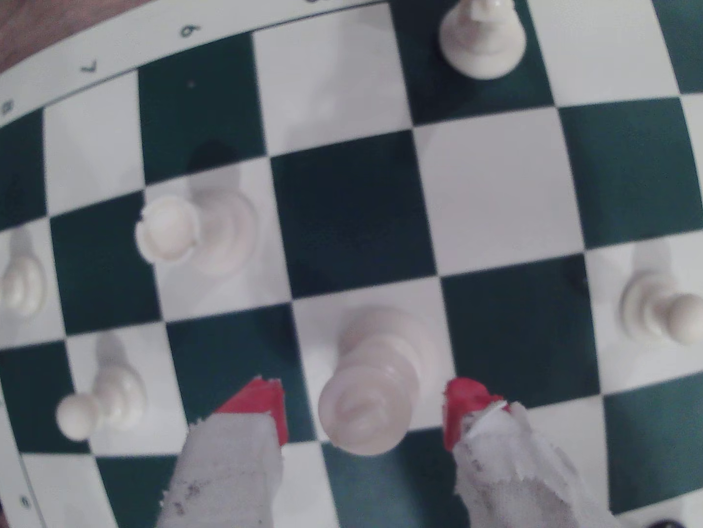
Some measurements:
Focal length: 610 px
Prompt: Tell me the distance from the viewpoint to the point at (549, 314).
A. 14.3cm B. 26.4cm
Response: A

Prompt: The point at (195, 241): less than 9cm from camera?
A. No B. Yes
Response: A

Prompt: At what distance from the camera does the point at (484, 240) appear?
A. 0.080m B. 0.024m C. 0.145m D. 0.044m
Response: C

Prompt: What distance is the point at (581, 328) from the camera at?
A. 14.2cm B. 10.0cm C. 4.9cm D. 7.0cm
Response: A

